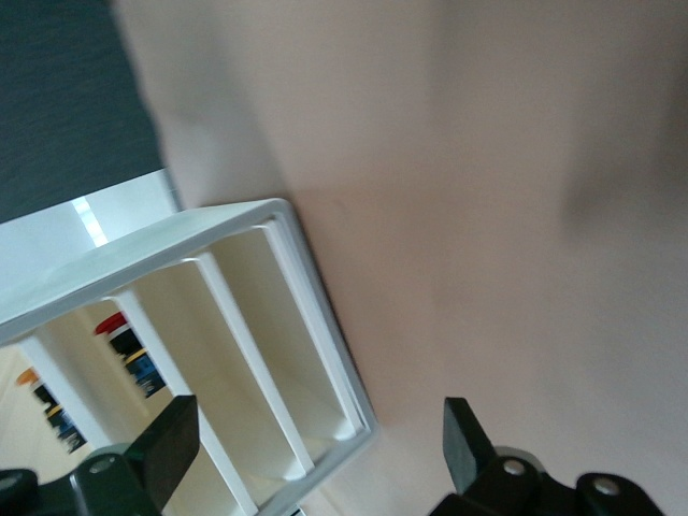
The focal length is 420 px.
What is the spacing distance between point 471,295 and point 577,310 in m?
0.062

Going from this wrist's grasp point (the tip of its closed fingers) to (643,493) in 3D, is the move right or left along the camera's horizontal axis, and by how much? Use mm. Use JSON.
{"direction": "right", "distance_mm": 78}

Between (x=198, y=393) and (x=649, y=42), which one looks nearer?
(x=649, y=42)

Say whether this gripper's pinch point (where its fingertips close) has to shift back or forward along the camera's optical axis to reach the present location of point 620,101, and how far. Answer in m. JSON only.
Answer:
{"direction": "back", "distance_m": 0.026}

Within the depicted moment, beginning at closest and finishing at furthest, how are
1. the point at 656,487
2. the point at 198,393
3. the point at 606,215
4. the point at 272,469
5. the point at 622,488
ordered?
the point at 622,488 < the point at 606,215 < the point at 656,487 < the point at 272,469 < the point at 198,393

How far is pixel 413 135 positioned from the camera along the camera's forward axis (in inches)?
8.73

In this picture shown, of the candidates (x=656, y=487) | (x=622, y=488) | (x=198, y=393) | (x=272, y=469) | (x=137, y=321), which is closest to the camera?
(x=622, y=488)

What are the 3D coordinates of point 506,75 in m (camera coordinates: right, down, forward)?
(0.064, -0.075, 0.165)

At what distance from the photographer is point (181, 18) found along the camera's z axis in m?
0.394

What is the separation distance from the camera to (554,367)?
0.700 ft

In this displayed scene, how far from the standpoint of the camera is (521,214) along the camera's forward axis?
18.8 cm

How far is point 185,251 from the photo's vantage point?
32.5 centimetres

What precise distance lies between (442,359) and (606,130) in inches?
7.50

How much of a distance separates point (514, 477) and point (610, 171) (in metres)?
0.113

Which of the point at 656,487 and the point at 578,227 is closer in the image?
the point at 578,227

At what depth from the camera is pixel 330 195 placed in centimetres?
32.0

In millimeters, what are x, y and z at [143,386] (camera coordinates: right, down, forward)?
(-175, 106, 354)

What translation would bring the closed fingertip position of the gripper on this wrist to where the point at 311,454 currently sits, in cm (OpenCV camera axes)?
(-2.9, 14.4, 28.3)

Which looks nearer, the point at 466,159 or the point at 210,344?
the point at 466,159

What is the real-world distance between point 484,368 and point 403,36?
7.67 inches

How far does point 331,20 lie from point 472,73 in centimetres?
10.0

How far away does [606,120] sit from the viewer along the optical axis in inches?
5.66

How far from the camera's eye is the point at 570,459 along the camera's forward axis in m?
0.234

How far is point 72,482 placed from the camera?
100mm

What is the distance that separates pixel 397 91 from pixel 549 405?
0.189 m

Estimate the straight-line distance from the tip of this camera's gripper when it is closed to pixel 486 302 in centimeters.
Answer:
11.9

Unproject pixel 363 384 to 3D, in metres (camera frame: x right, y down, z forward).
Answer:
(0.017, 0.128, 0.438)
